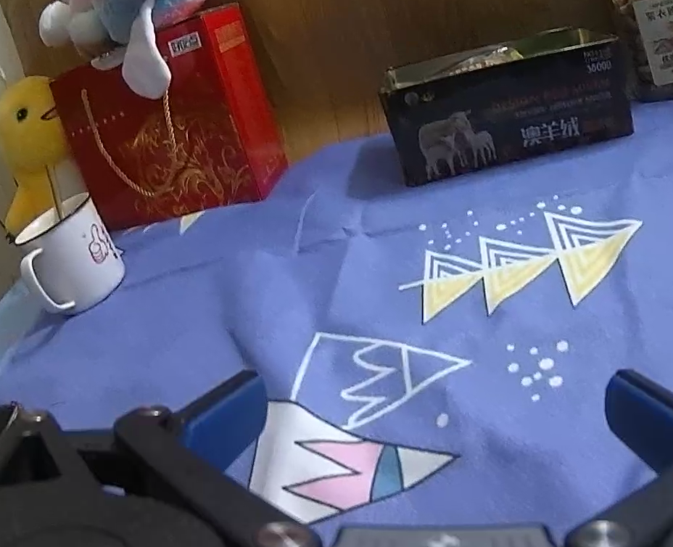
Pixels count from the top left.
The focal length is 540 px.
> I'd like to know the distance between point (x=620, y=101) and the open black tin at (x=505, y=122). (in inches)
About 3.9 in apart.
> Which is farther from the spot the photo was taken from, point (x=545, y=387) or point (x=399, y=97)?
Looks like point (x=399, y=97).
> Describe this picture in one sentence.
A robot gripper is held over a blue patterned cloth, with a white mug, a yellow plush toy, a red gift bag and an open black box with sheep on it towards the back.
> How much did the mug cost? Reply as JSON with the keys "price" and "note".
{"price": null, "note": "The photo doesn't show what the mug cost, so I can't tell."}
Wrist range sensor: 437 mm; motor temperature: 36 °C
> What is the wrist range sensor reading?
The wrist range sensor reads 437 mm.
> Point (x=352, y=513): more than 3.8 in from the lens or not?
Yes
> Tell me which of point (x=548, y=299) and the point at (x=664, y=24) sits nearer to the lens.
Point (x=548, y=299) is in front.
